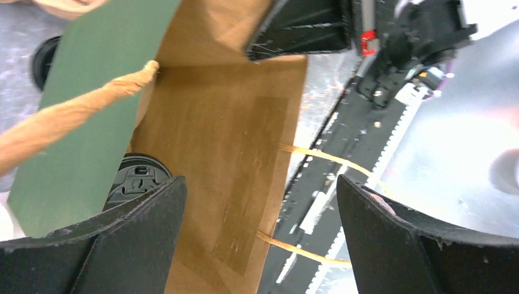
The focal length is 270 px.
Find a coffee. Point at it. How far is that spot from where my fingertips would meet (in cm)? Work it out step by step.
Where the fingertips would meet: pixel (260, 181), depth ≈ 14.9 cm
Coffee: pixel (40, 61), depth ≈ 36.9 cm
Forward = object depth - fingertip depth = 36.9 - 14.9 = 22.0 cm
Right of the fingertips ≈ -31.3 cm
Down from the fingertips ≈ -14.0 cm
Total distance = √(forward² + right² + down²) = √(22.0² + (-31.3)² + (-14.0)²) = 40.7 cm
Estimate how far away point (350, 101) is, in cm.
46.7
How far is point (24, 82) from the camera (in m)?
0.388
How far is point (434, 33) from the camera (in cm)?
35.2
